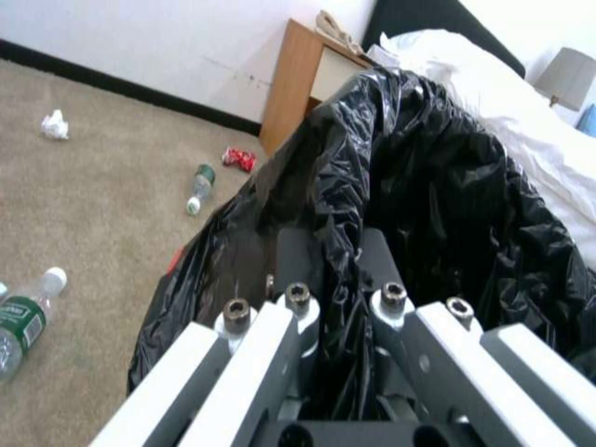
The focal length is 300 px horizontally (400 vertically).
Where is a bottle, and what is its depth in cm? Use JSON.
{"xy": [205, 174], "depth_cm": 90.1}
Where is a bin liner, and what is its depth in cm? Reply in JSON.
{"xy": [388, 157], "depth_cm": 17.2}
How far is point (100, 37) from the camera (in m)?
1.09
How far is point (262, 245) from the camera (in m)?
0.15
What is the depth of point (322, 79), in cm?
117.4
